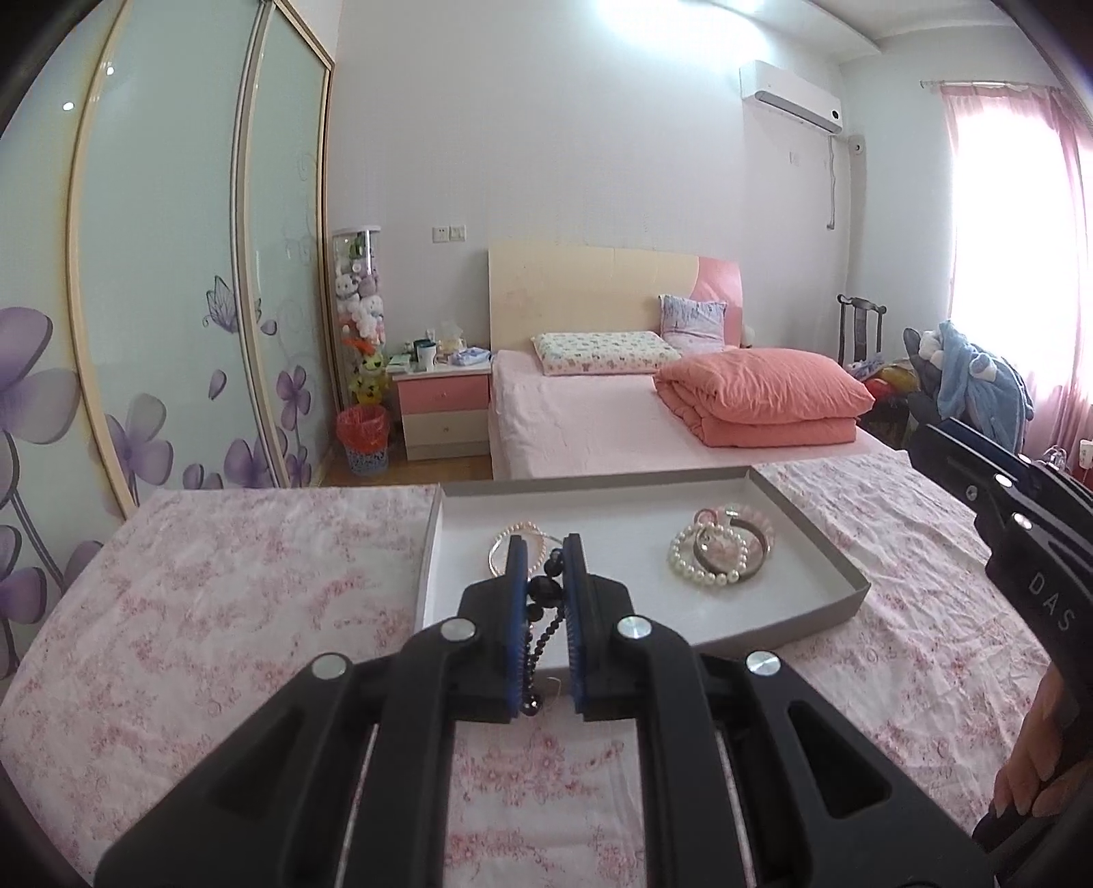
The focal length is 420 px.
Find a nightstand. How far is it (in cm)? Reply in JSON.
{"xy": [445, 402], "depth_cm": 193.9}
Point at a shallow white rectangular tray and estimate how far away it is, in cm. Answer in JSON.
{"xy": [628, 519], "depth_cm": 38.2}
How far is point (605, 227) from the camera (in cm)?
205.3
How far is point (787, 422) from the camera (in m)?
1.167
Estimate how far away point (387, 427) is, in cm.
192.3
